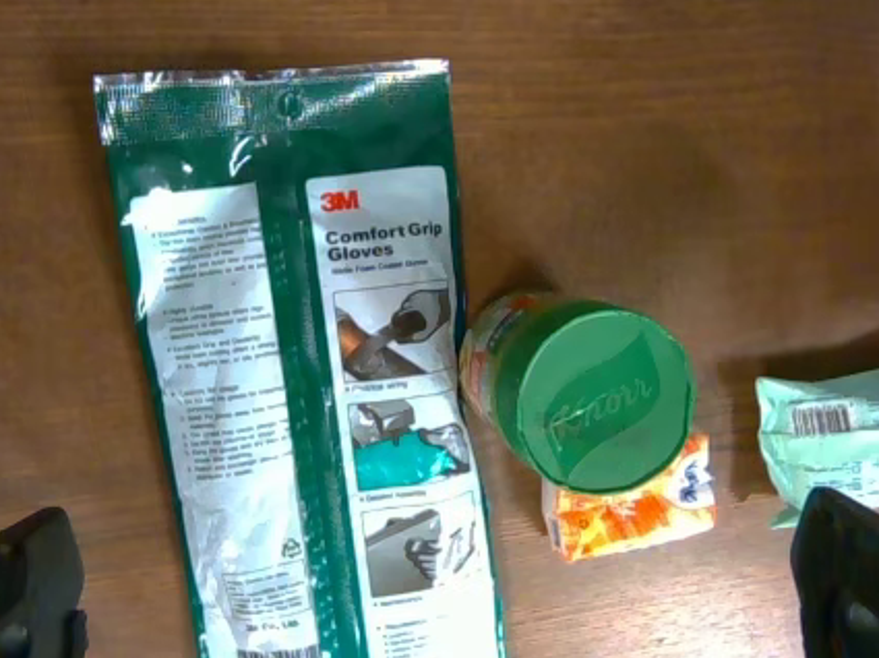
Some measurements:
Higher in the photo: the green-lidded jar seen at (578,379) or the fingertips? The green-lidded jar seen at (578,379)
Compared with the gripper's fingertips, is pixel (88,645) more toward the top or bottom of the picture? Bottom
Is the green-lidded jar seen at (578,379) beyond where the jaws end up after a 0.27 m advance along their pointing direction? No
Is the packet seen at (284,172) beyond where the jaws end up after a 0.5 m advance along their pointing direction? No
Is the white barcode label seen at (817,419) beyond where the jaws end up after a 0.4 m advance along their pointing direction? No
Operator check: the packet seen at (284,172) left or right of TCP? Left
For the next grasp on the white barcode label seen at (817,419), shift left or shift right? Right
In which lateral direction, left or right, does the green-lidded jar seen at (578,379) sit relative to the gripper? Right
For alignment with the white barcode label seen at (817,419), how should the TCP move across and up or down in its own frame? Right by 0.182 m / down by 0.109 m
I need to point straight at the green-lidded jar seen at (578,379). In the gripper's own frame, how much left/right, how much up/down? Right by 0.053 m / down by 0.049 m
